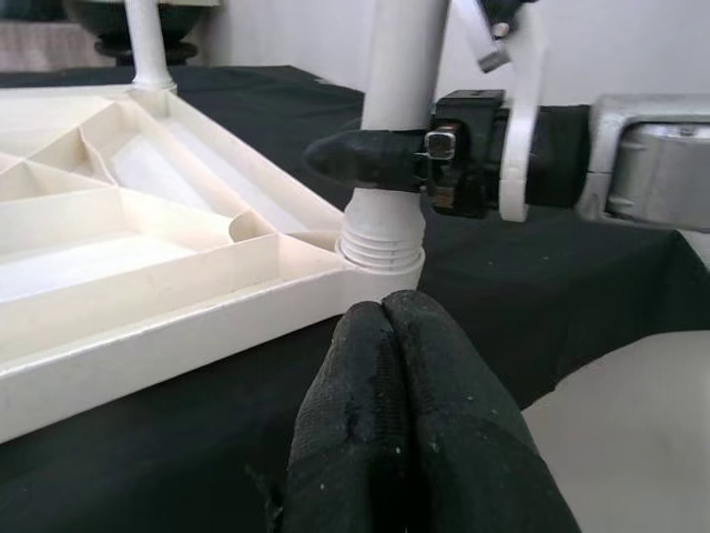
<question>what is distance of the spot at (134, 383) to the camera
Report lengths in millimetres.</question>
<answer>around 205 mm</answer>
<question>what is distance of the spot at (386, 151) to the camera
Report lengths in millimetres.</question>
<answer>around 214 mm</answer>
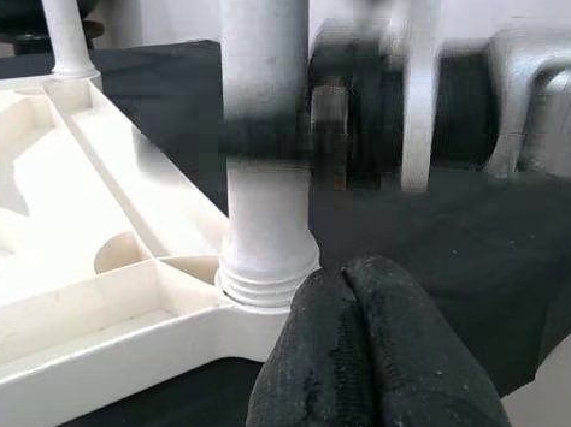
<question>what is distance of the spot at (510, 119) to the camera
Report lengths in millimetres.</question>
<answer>around 192 mm</answer>
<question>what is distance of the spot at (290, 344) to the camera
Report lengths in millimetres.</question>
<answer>around 69 mm</answer>
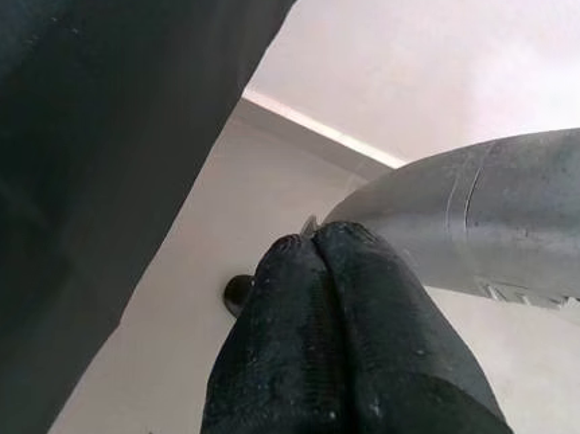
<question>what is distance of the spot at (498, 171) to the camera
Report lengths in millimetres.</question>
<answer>around 299 mm</answer>
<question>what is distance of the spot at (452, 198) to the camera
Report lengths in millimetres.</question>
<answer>around 318 mm</answer>
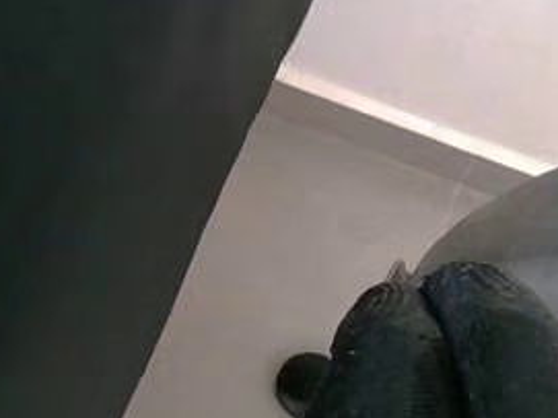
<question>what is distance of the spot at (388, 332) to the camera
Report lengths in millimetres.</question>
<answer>around 80 mm</answer>
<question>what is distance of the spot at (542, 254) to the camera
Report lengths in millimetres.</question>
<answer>around 341 mm</answer>
